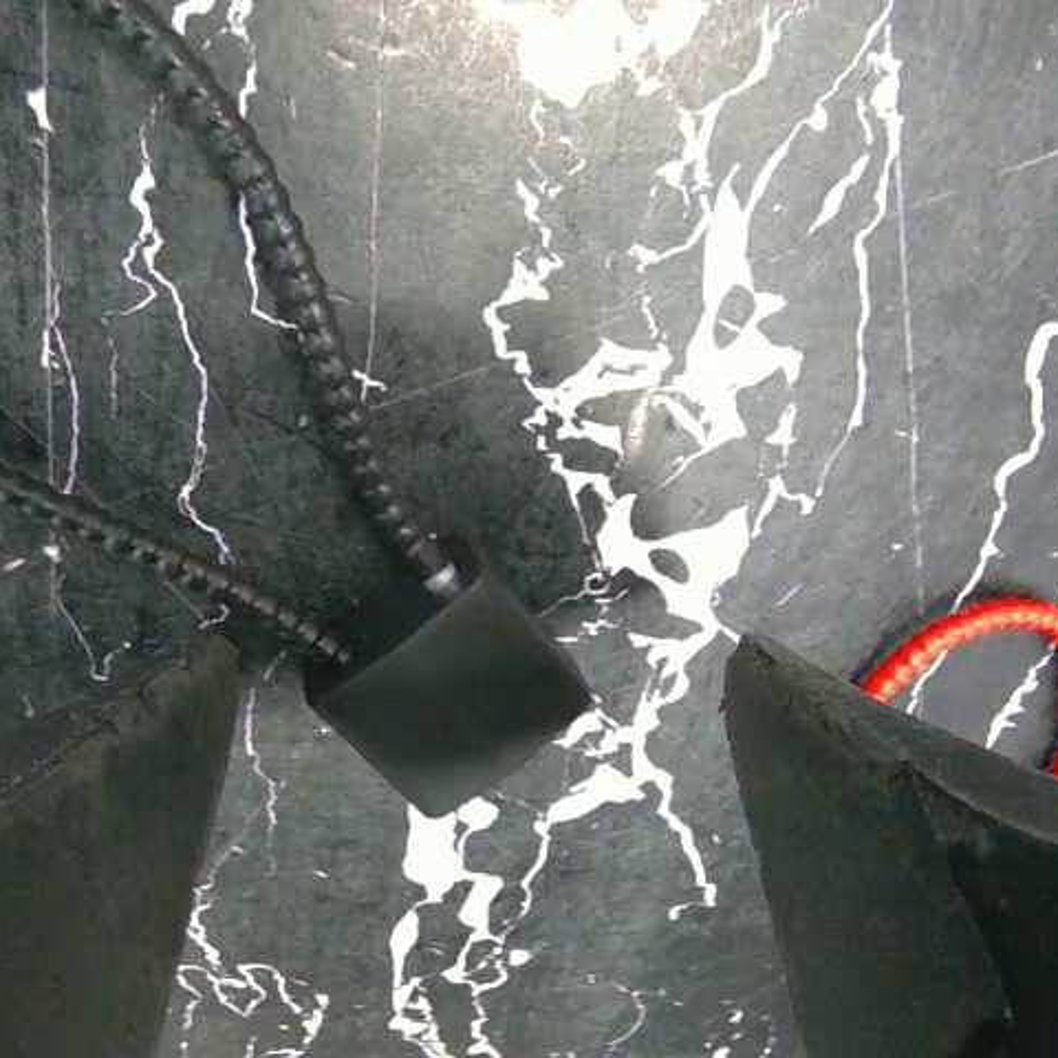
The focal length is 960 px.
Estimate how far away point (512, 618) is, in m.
0.141
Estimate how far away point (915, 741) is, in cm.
9.9
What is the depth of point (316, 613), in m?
0.151
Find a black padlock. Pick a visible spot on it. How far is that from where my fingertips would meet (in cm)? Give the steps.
Where the fingertips would meet: at (474, 652), depth ≈ 14.9 cm
Black padlock: at (457, 693), depth ≈ 14.5 cm
Forward = object depth - fingertip depth = 14.5 - 14.9 = -0.4 cm
Right of the fingertips ≈ -0.3 cm
Down from the fingertips ≈ 0.6 cm
Straight-line distance = √(forward² + right² + down²) = √((-0.4)² + (-0.3)² + 0.6²) = 0.8 cm
